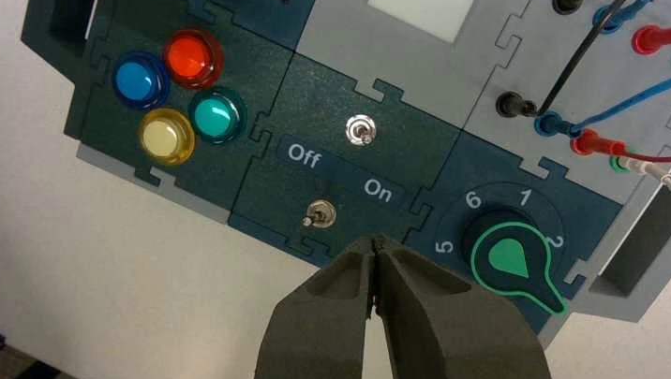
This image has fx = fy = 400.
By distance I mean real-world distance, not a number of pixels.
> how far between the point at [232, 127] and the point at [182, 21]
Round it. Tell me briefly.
7 cm or so.
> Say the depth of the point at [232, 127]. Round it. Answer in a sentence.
I'd say 23 cm.
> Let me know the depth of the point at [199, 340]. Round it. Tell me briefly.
Somewhere near 35 cm.
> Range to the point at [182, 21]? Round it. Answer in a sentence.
The point at [182, 21] sits about 22 cm away.
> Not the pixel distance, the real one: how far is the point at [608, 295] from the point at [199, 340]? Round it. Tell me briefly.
Estimated: 31 cm.
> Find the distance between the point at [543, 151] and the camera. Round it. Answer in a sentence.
The camera is 21 cm from the point at [543, 151].
